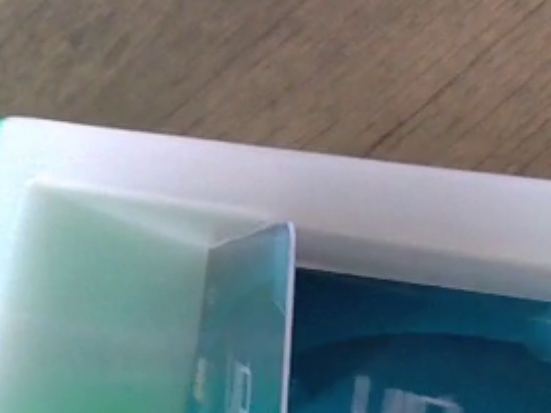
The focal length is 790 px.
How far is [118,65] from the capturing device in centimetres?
22.2

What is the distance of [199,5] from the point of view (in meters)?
0.216

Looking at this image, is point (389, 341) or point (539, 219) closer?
point (539, 219)

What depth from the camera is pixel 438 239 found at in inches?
3.78

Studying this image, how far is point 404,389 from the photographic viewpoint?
14.4 cm

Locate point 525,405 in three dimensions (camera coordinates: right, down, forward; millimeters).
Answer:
(43, 34, 136)

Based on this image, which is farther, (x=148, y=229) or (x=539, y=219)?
(x=148, y=229)

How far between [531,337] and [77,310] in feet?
0.256

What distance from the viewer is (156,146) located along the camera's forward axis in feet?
0.377

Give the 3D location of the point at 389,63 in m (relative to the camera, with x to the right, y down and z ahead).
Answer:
(0.027, -0.034, 0.189)

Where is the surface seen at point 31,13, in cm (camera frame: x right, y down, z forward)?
(-7.5, -5.9, 24.1)

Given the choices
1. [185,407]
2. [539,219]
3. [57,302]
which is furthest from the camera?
[185,407]

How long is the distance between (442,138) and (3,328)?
0.106 m

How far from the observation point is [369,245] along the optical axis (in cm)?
10.4

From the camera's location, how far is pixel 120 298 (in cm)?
14.5

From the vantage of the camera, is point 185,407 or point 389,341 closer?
point 389,341

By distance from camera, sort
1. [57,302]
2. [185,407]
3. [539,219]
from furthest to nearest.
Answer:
[185,407] → [57,302] → [539,219]

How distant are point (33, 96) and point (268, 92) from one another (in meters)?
0.077

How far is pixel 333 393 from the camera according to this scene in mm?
148

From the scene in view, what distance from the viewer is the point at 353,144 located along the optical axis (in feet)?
0.620

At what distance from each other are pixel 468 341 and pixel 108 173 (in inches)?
2.74

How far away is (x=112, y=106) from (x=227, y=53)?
3.7 centimetres
